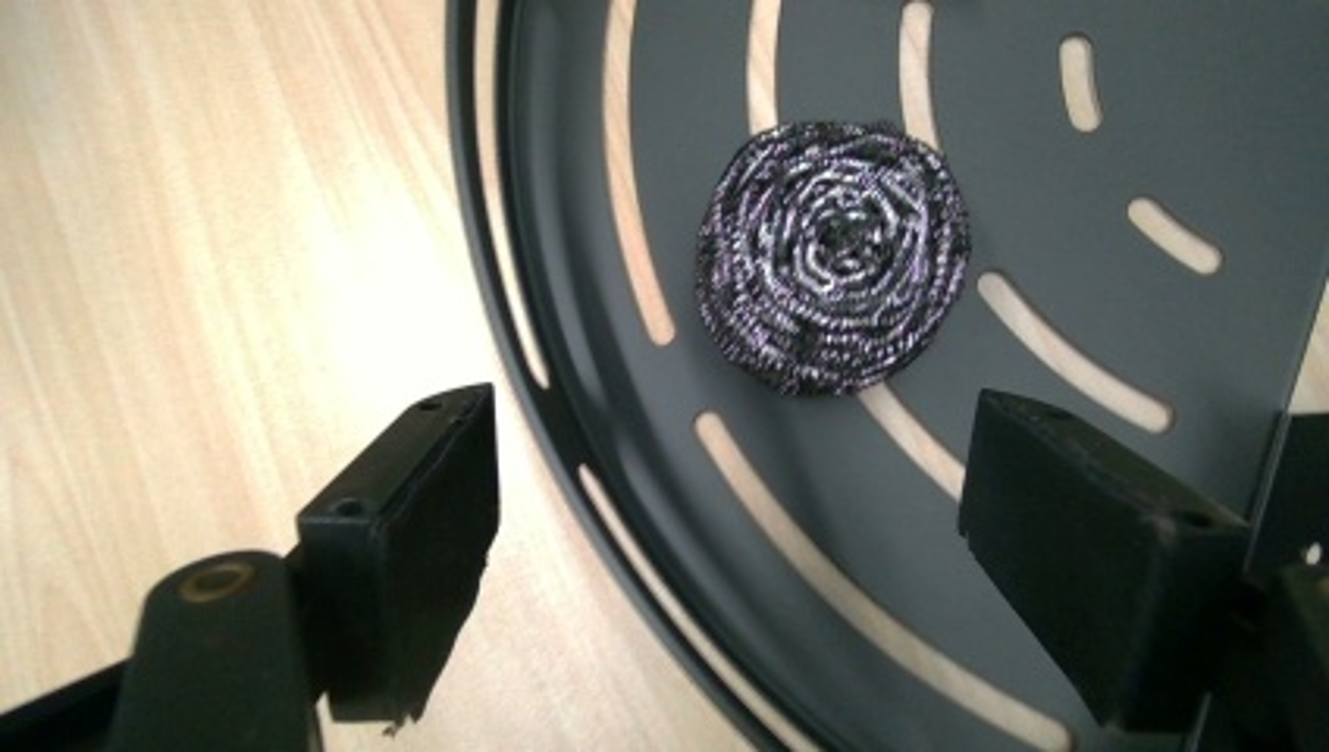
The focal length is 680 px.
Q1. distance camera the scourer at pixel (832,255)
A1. 13.9 cm from the camera.

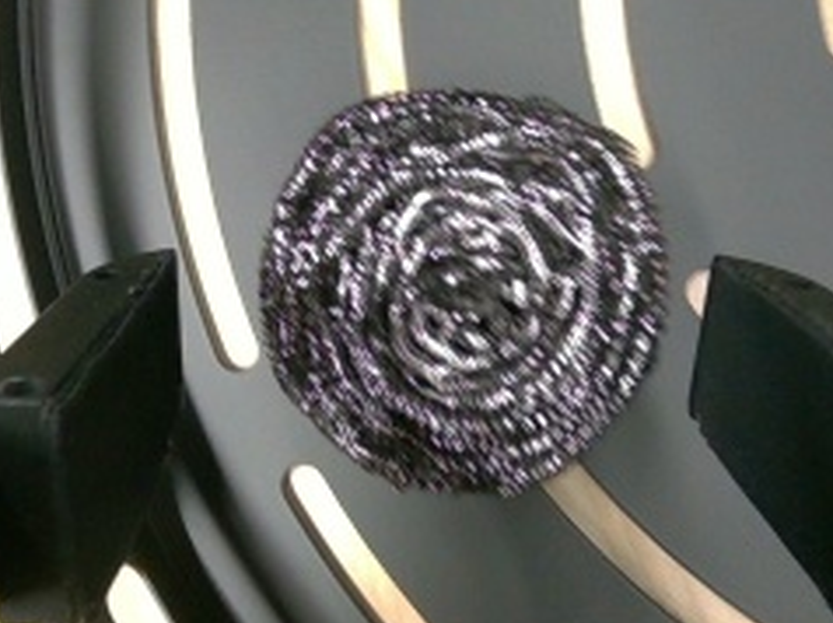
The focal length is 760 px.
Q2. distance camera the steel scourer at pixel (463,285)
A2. 10.2 cm from the camera.

